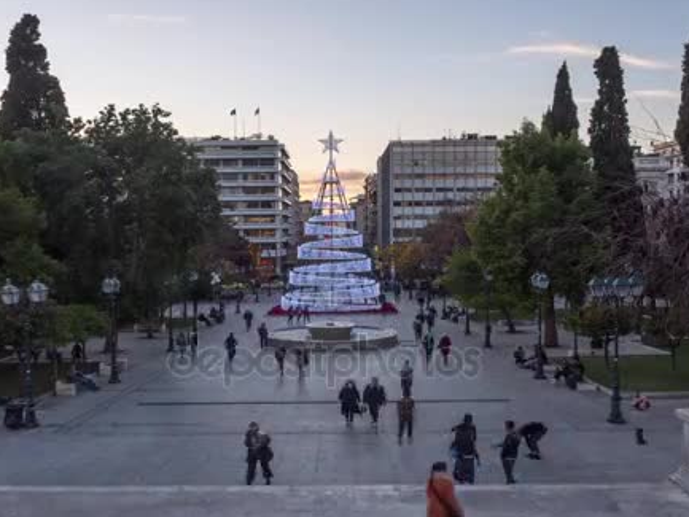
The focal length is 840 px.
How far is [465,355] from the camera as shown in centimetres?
3781

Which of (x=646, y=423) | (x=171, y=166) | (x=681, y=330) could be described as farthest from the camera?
(x=171, y=166)

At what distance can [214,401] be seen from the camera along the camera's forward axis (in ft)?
85.5

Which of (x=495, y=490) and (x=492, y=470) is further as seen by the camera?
(x=492, y=470)

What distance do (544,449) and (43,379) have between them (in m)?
19.6

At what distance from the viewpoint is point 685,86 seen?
112 feet

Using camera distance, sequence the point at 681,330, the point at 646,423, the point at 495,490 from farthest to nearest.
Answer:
the point at 681,330 > the point at 646,423 > the point at 495,490

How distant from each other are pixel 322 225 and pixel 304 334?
1102cm

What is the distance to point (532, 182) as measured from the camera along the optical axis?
1487 inches

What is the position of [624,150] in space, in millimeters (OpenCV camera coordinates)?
(16328, -6311, 49513)

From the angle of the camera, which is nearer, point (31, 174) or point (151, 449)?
point (151, 449)

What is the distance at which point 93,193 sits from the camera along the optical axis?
34.8m

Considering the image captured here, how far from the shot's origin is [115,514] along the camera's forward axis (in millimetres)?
11892

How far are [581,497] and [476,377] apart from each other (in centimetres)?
1813

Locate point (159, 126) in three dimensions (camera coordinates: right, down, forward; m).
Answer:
(-8.29, -5.93, 37.61)

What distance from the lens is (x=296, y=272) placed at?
167 ft

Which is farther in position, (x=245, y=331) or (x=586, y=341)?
(x=245, y=331)

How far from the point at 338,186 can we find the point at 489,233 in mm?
17742

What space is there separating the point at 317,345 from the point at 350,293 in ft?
33.2

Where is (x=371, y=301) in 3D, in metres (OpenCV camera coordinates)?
(2.03, 3.24, 63.49)

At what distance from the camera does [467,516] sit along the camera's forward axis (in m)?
11.7

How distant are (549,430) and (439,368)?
11.7 m

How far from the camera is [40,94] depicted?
45210 mm
